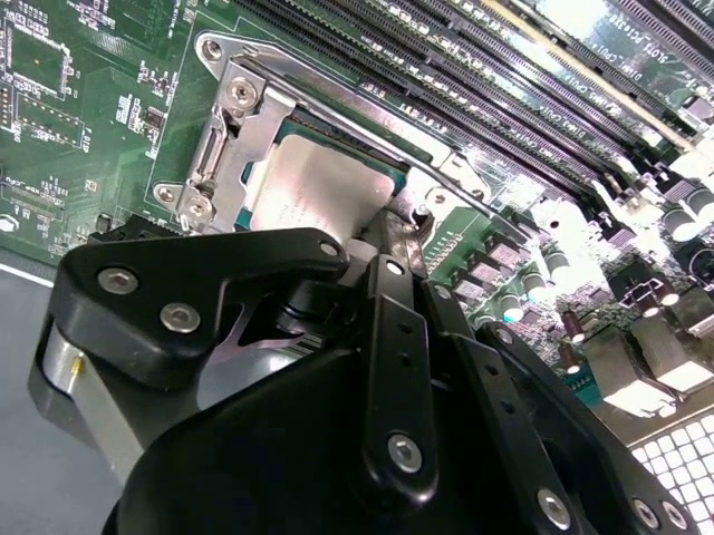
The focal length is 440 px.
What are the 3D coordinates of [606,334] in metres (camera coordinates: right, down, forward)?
(0.111, 0.032, 0.194)

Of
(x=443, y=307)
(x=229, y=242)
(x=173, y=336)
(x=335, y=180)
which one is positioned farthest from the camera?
(x=335, y=180)

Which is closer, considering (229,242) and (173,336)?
(173,336)

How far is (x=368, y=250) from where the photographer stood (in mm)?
135

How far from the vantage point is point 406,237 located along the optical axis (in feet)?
0.483

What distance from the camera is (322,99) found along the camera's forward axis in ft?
0.440

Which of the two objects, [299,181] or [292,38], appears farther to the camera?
[299,181]

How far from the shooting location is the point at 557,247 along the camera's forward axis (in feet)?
0.554

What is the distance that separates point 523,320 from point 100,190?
180 mm

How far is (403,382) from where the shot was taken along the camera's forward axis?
0.077 metres

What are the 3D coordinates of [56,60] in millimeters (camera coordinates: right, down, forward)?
(-91, -62, 133)

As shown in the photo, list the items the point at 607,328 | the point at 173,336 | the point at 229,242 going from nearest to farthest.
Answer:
the point at 173,336 < the point at 229,242 < the point at 607,328

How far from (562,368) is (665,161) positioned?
0.120 metres

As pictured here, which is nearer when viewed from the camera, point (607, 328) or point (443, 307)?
point (443, 307)

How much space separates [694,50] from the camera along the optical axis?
0.385 feet

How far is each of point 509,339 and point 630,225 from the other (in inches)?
2.40

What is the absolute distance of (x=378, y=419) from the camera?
67mm

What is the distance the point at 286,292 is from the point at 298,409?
4.1 cm

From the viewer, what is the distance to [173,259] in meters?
0.084

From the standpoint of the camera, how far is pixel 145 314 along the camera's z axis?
7.0 cm

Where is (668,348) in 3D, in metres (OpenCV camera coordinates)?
(0.124, 0.034, 0.173)

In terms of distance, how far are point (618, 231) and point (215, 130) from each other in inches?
5.17

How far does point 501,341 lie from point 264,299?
0.062m
